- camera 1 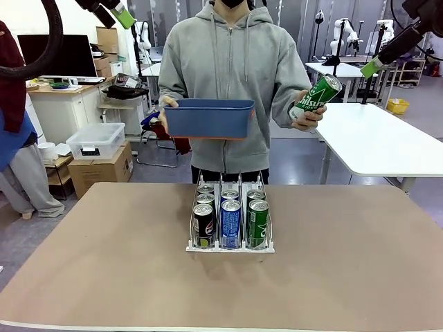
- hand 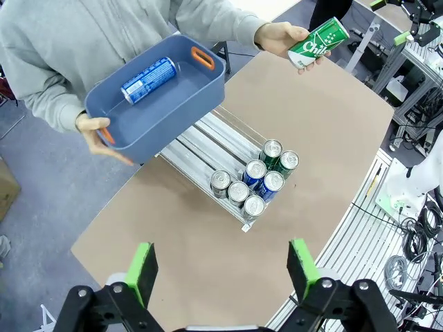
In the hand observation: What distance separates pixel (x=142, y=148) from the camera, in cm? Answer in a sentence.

Looking through the camera, pixel (x=142, y=148) is about 51.2cm away.

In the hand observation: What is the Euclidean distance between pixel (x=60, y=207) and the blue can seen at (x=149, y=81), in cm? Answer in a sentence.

distance from pixel (x=60, y=207) to the blue can seen at (x=149, y=81) is roughly 152.8cm

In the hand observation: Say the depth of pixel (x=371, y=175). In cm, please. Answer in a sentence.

From where the picture was taken, pixel (x=371, y=175) is about 90.8cm away.

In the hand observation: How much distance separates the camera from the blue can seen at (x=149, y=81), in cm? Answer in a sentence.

From the look of it, the blue can seen at (x=149, y=81) is 57.8cm from the camera.

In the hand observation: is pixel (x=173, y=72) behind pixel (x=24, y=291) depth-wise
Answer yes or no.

no

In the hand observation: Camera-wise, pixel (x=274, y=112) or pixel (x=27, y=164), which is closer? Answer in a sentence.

Between pixel (x=274, y=112) and pixel (x=27, y=164), the one more in the foreground is pixel (x=274, y=112).

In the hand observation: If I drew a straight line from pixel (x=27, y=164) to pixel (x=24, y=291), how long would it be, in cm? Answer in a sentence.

The Euclidean distance from pixel (x=27, y=164) to pixel (x=24, y=291) measures 107.6cm.

